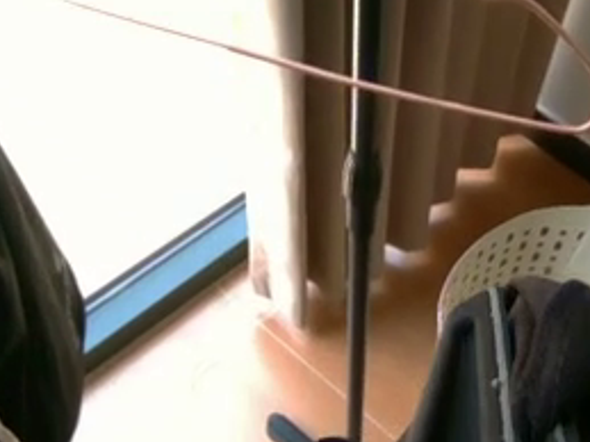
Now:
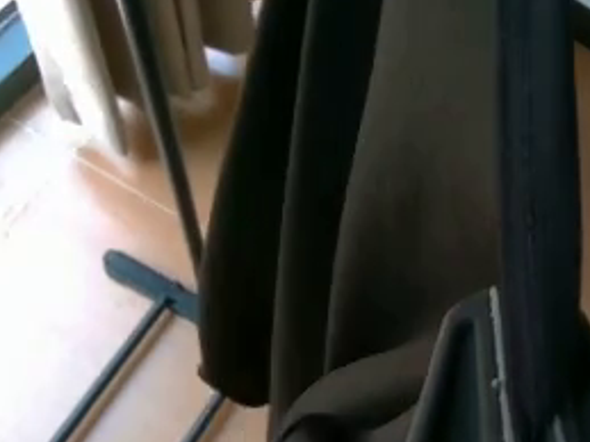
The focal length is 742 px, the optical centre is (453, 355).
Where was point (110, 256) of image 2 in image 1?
[273, 418]
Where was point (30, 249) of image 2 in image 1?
[208, 401]
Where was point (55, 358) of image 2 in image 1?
out of view
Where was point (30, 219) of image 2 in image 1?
[213, 375]
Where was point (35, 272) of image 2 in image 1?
[207, 422]
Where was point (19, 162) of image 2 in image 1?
[215, 325]
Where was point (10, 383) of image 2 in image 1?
out of view
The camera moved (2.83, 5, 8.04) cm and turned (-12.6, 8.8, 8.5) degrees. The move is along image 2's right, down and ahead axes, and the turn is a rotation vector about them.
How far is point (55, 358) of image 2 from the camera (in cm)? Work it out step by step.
In image 1: out of view, so can't triangulate
Depth ~ 118.2 cm
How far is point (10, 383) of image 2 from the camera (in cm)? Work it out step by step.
In image 1: out of view, so can't triangulate
Depth ~ 115.7 cm
